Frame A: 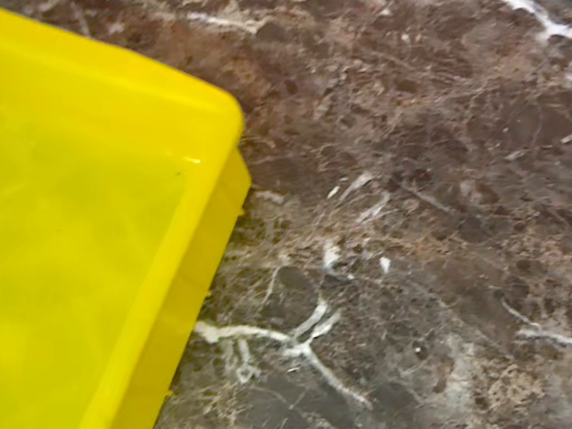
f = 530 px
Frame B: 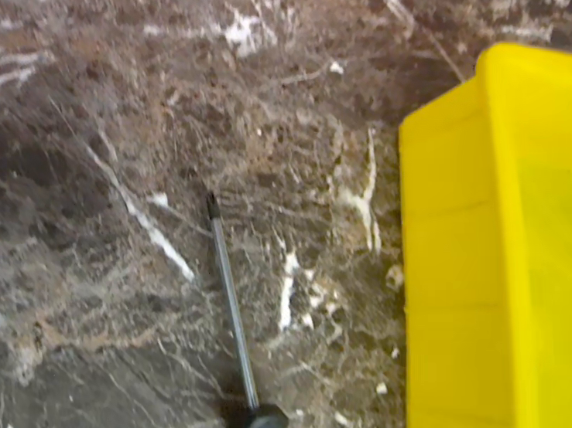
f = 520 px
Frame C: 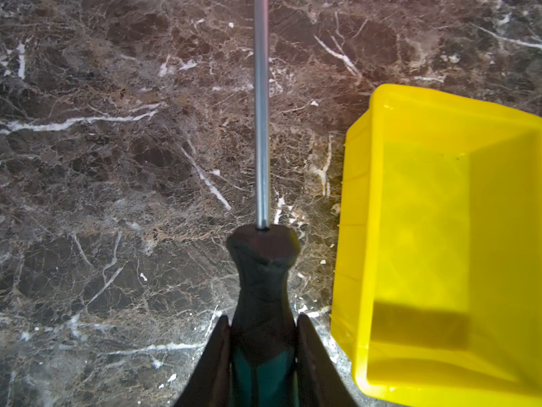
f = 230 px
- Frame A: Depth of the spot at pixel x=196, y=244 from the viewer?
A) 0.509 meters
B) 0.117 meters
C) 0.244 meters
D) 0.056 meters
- C)
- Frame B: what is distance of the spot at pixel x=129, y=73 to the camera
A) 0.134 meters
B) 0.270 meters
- B)
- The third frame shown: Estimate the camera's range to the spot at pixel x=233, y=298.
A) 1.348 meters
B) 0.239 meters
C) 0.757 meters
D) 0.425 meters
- B)
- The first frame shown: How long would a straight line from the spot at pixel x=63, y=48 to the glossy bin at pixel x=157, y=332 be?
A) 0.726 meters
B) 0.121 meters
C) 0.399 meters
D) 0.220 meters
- B)
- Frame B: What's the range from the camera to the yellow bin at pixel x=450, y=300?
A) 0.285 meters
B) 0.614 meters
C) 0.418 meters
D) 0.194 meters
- A)
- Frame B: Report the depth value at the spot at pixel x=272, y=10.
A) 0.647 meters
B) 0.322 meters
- B)
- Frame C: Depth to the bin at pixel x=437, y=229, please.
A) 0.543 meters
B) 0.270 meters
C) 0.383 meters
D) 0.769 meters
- B)
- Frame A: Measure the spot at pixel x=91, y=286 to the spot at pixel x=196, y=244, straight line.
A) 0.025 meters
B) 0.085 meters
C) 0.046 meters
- B)
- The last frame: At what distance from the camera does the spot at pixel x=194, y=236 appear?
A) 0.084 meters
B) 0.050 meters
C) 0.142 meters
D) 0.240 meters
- D)
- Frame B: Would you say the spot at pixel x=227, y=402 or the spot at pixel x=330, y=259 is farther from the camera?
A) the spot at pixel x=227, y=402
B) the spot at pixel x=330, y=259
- B)
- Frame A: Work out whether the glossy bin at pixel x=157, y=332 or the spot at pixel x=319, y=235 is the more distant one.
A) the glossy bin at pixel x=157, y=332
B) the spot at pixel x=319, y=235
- B)
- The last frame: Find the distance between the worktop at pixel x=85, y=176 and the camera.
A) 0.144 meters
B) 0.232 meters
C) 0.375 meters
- B)
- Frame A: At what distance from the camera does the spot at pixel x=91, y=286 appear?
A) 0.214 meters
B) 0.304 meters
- B)
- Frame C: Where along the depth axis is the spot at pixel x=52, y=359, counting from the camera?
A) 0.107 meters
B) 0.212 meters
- B)
